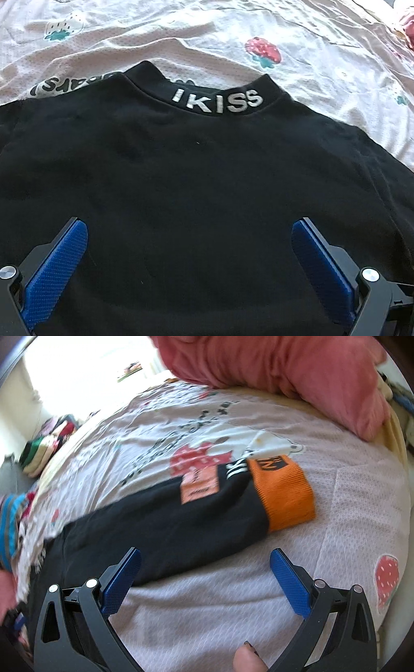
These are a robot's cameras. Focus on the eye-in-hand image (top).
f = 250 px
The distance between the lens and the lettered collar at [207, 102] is 0.232 m.
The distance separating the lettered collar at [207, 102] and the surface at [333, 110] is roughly 0.180 m.
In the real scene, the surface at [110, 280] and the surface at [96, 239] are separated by 0.029 m, point to point.
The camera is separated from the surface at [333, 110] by 0.295 m.
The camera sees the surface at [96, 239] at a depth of 0.151 m.
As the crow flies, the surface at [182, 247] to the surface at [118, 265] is 0.045 m.
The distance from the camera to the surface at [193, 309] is 0.141 m.
